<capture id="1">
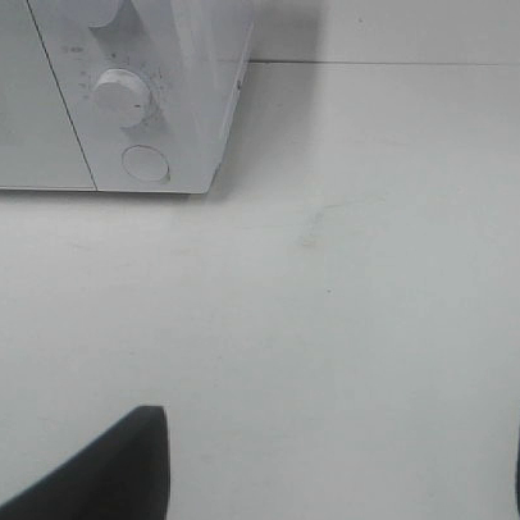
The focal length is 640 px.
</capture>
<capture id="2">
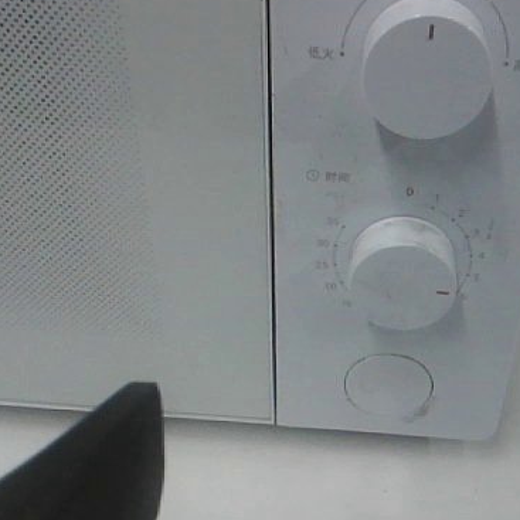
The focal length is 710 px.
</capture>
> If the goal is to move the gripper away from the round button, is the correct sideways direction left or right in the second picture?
left
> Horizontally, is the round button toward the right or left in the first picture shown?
left
